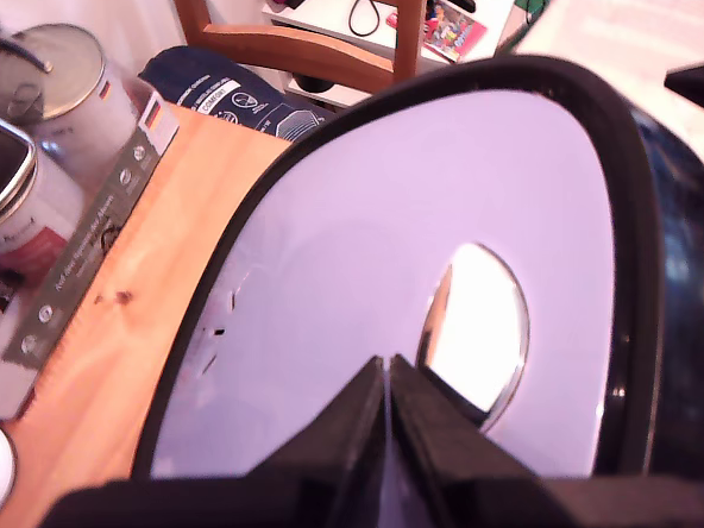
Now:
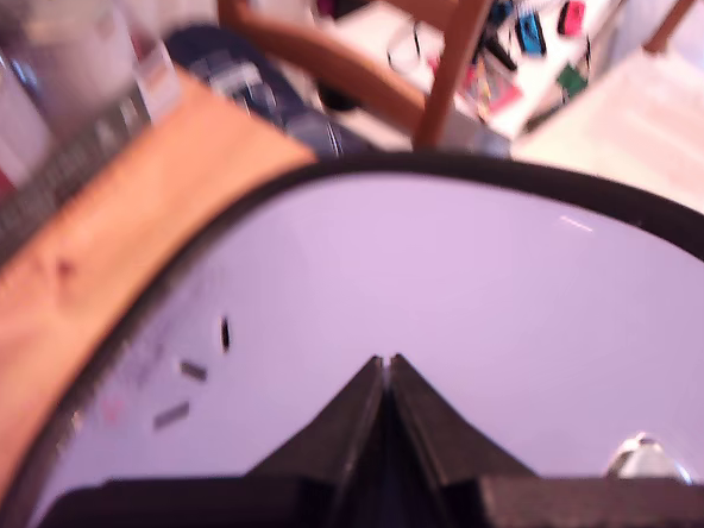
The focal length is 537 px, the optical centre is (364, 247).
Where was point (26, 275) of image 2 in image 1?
[95, 310]
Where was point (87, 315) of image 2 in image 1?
[154, 329]
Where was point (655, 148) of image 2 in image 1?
[621, 50]
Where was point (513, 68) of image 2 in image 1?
[470, 4]
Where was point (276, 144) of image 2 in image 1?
[269, 143]
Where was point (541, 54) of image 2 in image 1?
out of view
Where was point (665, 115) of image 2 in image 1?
[624, 16]
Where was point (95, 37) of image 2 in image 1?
[97, 101]
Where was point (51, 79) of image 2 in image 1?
[72, 145]
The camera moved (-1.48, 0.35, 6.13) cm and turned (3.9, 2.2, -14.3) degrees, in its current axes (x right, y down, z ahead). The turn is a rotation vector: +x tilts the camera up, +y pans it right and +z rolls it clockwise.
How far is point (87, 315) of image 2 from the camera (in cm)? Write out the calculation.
In image 1: (154, 329)
Lens distortion: small
Corrected for the turn = (154, 329) rotated by (-3.9, -2.2, 14.3) degrees = (109, 309)
Parallax in x = 109 - 87 = 22 px
Pixels from centre = 109 - 364 = -255 px
Depth = (focal length · move right - pixels from centre · move ahead) / parallax = (537 · (-1.48) - (-255) · 6.13) / 22 = (-794.76 - (-1563.15)) / 22 = 768.39 / 22 = 34.9 cm
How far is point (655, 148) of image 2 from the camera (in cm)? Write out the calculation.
In image 1: (621, 50)
Lens distortion: small
Corrected for the turn = (621, 50) rotated by (-3.9, -2.2, 14.3) degrees = (626, 157)
Parallax in x = 626 - 655 = -29 px
Pixels from centre = 626 - 364 = 262 px
Depth = (focal length · move right - pixels from centre · move ahead) / parallax = (537 · (-1.48) - 262 · 6.13) / (-29) = (-794.76 - 1606.06) / (-29) = -2400.82 / (-29) = 82.8 cm
